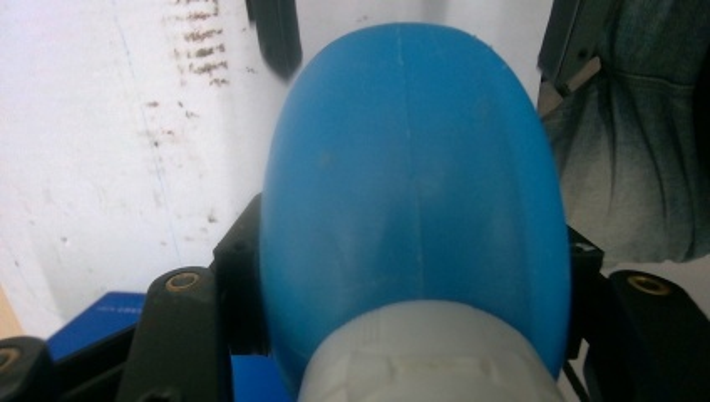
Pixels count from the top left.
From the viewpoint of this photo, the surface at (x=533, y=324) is 0.066 m away.
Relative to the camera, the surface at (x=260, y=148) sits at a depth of 0.287 m.
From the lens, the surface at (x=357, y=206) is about 0.067 m away.
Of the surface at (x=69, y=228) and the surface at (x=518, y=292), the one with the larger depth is the surface at (x=69, y=228).
